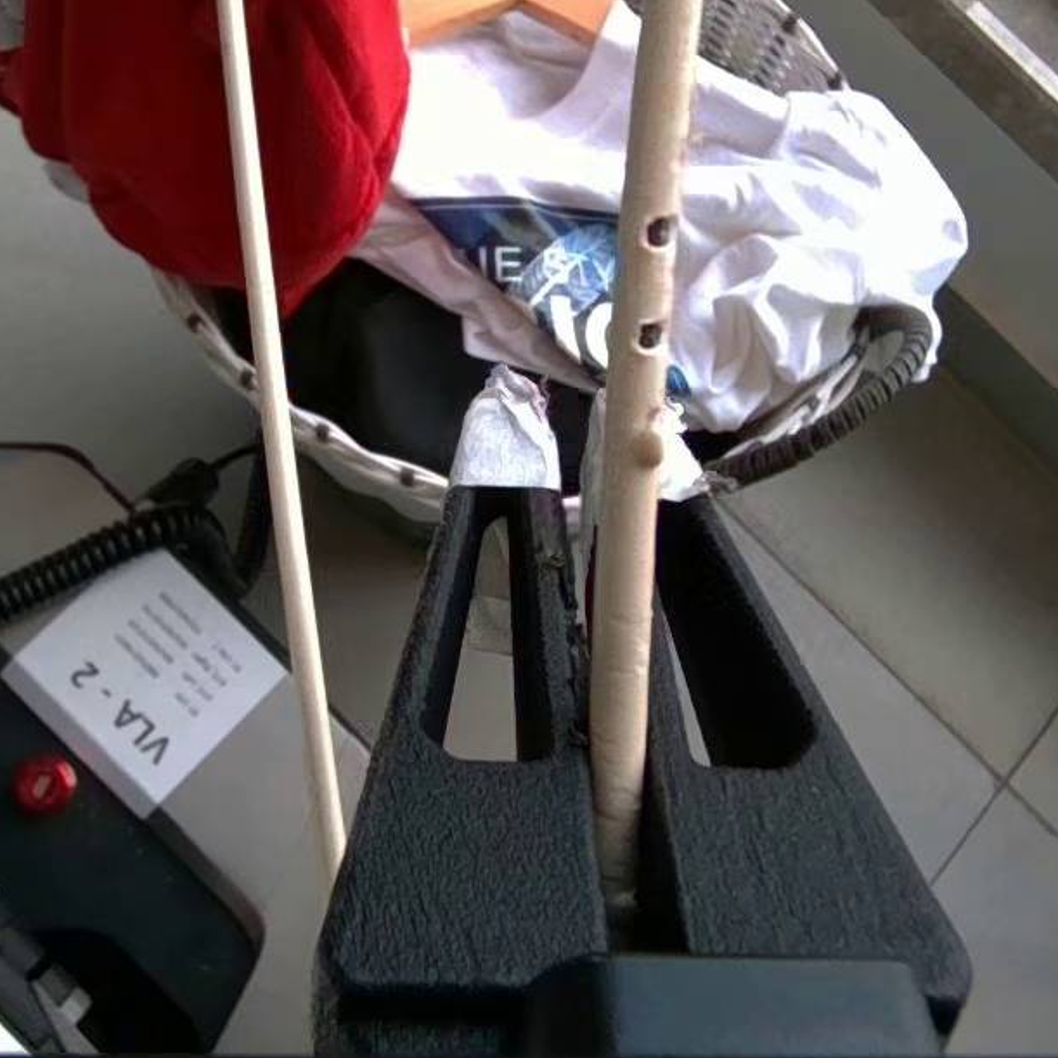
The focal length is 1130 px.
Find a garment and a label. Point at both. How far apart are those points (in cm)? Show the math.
Garment: pixel (825, 229), depth: about 54.8 cm
Label: pixel (148, 670), depth: about 55.6 cm
Gap across the image: about 39.7 cm
Depth gap = 55.6 - 54.8 = 0.8 cm
Straight-line distance = sqrt(gap across the image^2 + depth gap^2) = sqrt(39.7^2 + 0.8^2) = 39.7 cm
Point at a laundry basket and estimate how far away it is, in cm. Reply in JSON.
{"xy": [755, 38], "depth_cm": 62.0}
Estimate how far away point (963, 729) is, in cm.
88.9
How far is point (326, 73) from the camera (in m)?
0.37
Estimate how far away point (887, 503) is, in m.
0.92
